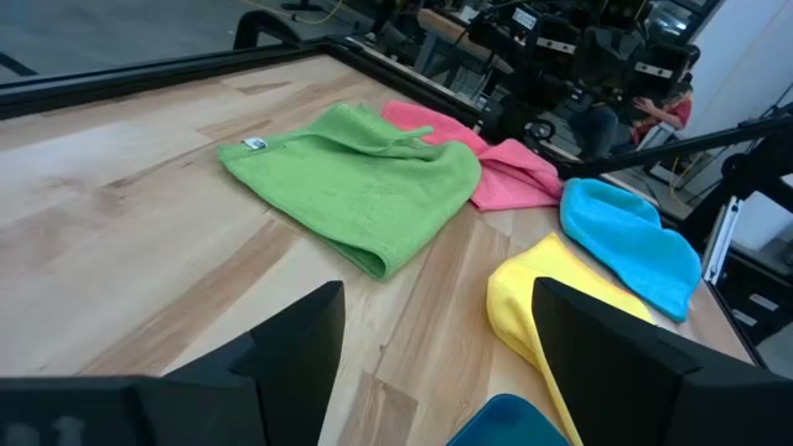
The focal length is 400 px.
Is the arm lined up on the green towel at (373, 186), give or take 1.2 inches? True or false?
False
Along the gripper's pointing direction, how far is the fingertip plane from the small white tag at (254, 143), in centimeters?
In the gripper's forward direction, the gap from the tips to the small white tag at (254, 143) measures 28.2 centimeters.
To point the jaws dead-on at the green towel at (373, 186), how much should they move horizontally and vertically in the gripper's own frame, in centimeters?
Aligning the claw with the green towel at (373, 186) in the gripper frame takes 3.8 centimeters to the left and 4.5 centimeters down.
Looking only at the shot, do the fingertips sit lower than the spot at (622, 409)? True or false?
False.
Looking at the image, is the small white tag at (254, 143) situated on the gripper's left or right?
From the hand's current position, the small white tag at (254, 143) is to the left.
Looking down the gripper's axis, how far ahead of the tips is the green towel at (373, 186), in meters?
Counting only the direction the gripper points, the green towel at (373, 186) is ahead of the jaw tips by 0.300 meters.
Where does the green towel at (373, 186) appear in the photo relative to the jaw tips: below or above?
In the photo, the green towel at (373, 186) is above the jaw tips.
